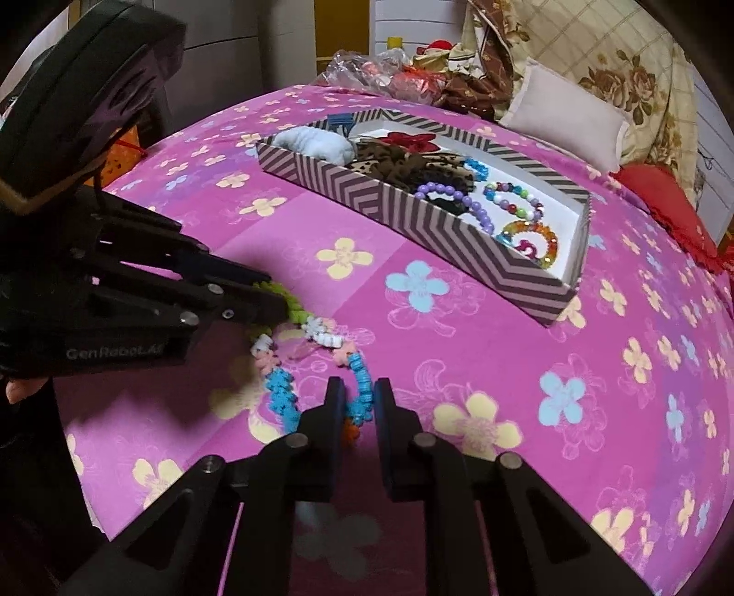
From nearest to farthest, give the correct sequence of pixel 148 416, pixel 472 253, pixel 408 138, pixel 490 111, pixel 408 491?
pixel 408 491 → pixel 148 416 → pixel 472 253 → pixel 408 138 → pixel 490 111

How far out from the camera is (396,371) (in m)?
0.138

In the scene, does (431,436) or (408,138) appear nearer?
(431,436)

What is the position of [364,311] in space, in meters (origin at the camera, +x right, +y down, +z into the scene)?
(0.006, -0.001, 0.161)

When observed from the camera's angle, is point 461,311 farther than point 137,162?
No

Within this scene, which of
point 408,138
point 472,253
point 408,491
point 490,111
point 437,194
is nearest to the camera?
point 408,491

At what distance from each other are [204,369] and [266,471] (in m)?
0.099

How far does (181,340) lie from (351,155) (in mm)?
252

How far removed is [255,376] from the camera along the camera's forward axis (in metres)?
0.137

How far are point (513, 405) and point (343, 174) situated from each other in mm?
198

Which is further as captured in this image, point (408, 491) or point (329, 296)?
point (329, 296)

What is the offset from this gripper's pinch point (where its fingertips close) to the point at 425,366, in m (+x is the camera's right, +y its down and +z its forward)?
(0.035, -0.009, 0.010)

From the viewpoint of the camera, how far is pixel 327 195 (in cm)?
23.5

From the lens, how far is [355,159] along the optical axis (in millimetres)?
280

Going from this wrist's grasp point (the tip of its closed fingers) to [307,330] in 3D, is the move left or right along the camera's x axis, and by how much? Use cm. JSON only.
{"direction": "left", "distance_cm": 2.6}

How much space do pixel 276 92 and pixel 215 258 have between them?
798 millimetres

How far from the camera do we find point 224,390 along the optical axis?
0.430 feet

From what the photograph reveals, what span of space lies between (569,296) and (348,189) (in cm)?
17.8

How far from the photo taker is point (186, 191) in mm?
276

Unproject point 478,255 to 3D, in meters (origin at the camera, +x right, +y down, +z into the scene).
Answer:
(0.078, -0.037, 0.161)

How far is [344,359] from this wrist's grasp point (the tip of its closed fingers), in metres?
0.017

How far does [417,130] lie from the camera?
34.3 centimetres

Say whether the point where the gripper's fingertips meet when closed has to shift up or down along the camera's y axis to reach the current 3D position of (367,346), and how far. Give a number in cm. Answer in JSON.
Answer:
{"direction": "up", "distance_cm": 1.9}

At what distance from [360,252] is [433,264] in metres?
0.051

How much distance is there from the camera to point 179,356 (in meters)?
0.083

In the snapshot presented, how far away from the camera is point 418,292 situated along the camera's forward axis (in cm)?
17.0

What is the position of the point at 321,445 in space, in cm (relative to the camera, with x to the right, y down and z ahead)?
(-1.0, 3.9, 7.7)
